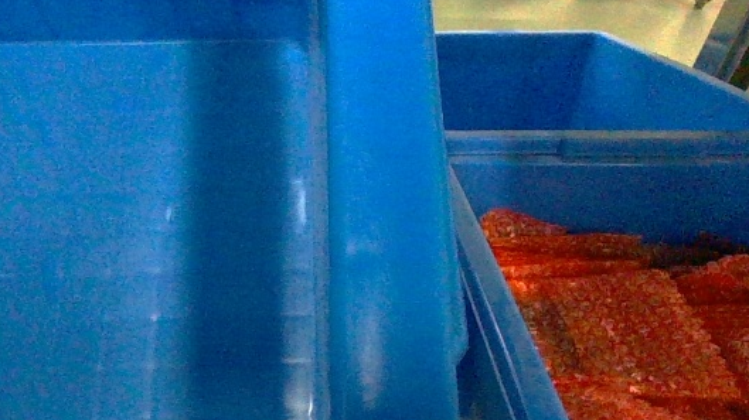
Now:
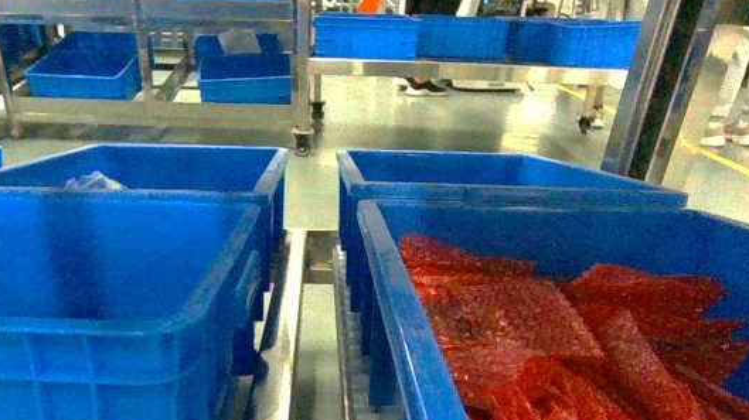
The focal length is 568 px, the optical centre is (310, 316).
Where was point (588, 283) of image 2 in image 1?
[711, 278]
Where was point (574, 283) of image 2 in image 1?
[693, 276]
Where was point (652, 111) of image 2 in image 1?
out of view
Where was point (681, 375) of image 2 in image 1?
out of view
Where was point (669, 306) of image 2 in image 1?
out of view
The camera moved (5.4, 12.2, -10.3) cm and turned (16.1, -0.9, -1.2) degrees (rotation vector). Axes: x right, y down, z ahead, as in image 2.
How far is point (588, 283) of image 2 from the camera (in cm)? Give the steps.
Match in image 1: (711, 278)
Lens distortion: small
Without the rotation = (711, 278) rotated by (-16.1, 0.9, 1.2) degrees = (733, 449)
Parallax in y = 449 - 283 = 166 px
Pixels from centre = 449 - 316 = 133 px
Depth = (focal length · move down - pixels from centre · move ahead) / parallax = (568 · 12.2 - 133 · (-10.3)) / 166 = (6929.6 - (-1369.9)) / 166 = 8299.5 / 166 = 50.0 cm
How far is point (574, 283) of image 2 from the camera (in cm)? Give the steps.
Match in image 1: (693, 276)
Lens distortion: small
Without the rotation = (693, 276) rotated by (-16.1, 0.9, 1.2) degrees = (714, 446)
Parallax in y = 446 - 283 = 163 px
Pixels from centre = 446 - 316 = 130 px
Depth = (focal length · move down - pixels from centre · move ahead) / parallax = (568 · 12.2 - 130 · (-10.3)) / 163 = (6929.6 - (-1339)) / 163 = 8268.6 / 163 = 50.7 cm
